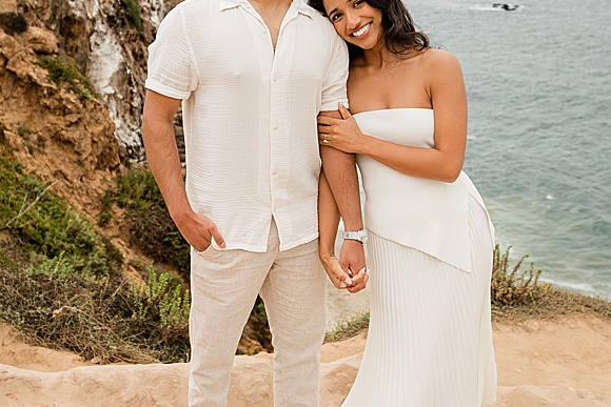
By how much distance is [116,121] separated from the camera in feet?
54.4

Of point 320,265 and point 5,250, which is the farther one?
point 5,250

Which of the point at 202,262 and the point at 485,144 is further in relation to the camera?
the point at 485,144

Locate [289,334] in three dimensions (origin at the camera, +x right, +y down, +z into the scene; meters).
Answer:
(-0.06, 0.63, 3.26)

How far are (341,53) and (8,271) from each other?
4895 mm

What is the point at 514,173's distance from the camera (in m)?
23.0

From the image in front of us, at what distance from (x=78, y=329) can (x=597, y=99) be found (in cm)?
3044

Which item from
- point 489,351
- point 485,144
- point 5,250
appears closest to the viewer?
point 489,351

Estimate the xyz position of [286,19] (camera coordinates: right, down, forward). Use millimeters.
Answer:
(-74, -807, 2818)

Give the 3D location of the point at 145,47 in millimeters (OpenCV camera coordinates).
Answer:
(-4935, -4994, 21117)

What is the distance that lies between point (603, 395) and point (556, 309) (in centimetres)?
343

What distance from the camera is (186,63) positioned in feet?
9.03

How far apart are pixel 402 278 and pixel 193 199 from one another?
3.37ft

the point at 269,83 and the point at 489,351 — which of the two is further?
the point at 489,351

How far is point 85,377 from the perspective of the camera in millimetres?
4236

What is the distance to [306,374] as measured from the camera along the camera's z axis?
3.38 metres

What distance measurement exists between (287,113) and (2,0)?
49.6 feet

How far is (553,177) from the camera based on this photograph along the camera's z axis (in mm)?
22312

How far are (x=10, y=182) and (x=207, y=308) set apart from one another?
835 cm

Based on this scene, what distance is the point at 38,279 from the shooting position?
21.8ft

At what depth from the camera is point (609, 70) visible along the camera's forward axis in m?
36.5

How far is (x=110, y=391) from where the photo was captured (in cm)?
413

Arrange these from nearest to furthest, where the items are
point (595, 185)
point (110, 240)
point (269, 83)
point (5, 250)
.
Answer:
1. point (269, 83)
2. point (5, 250)
3. point (110, 240)
4. point (595, 185)
